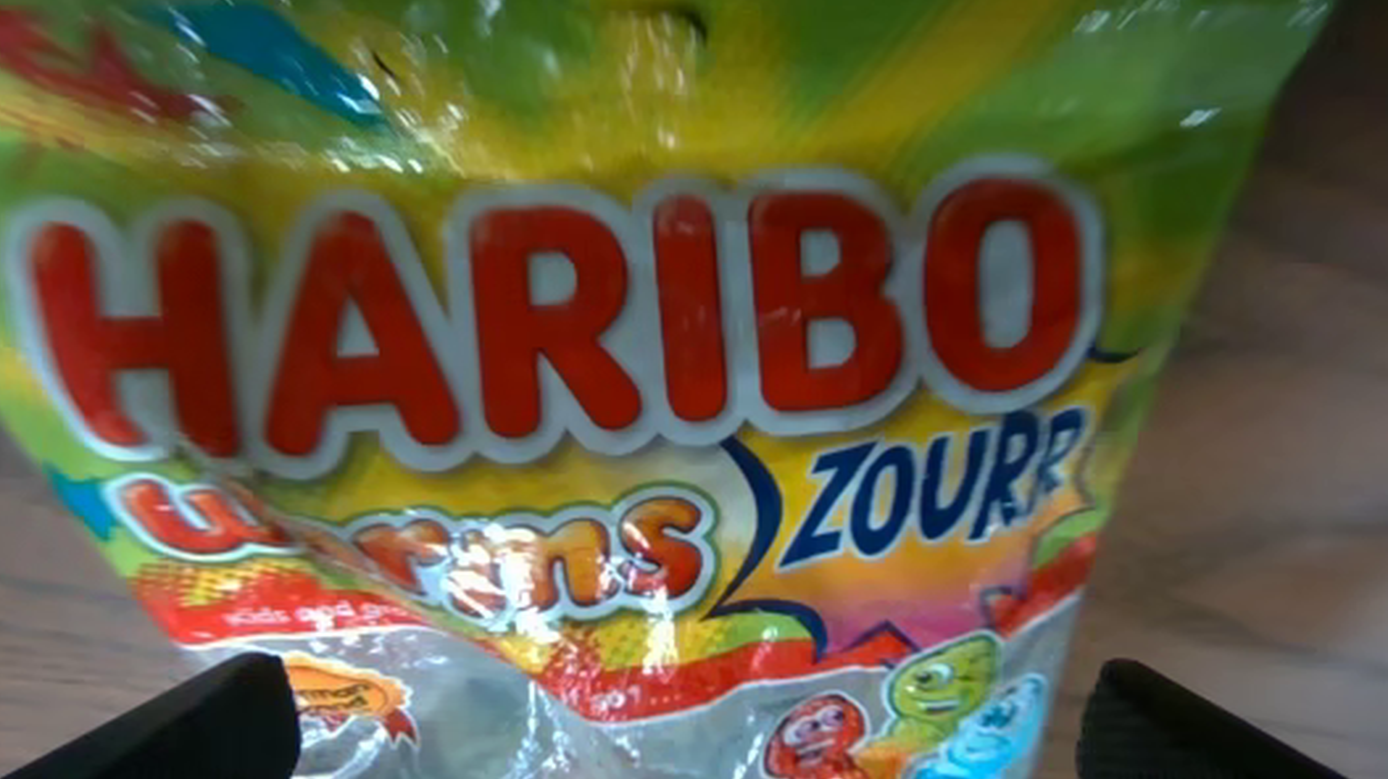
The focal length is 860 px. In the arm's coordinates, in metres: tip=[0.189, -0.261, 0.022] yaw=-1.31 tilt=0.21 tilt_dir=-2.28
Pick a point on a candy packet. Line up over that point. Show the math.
Candy packet: at (554, 285)
Where the gripper would land: (663, 630)
Error right in the picture ≈ -0.010 m
Error up in the picture ≈ 0.042 m
Picture right, in the arm's axes = (cos(yaw), sin(yaw)) = (cos(-1.31), sin(-1.31)) = (0.258, -0.966)
Picture up, in the arm's axes = (-sin(yaw), cos(yaw)) = (0.966, 0.258)
Move = error right · picture right + error up · picture up = -0.010 · (0.258, -0.966) + 0.042 · (0.966, 0.258) = (0.038, 0.020) m
Goal = tip + move = (0.189, -0.261) + (0.038, 0.020) = (0.227, -0.241) m
Length of the move = √(0.038² + 0.020²) = 0.043 m
Already lined up (within 0.02 m)? 0.043 ≥ 0.02, so no
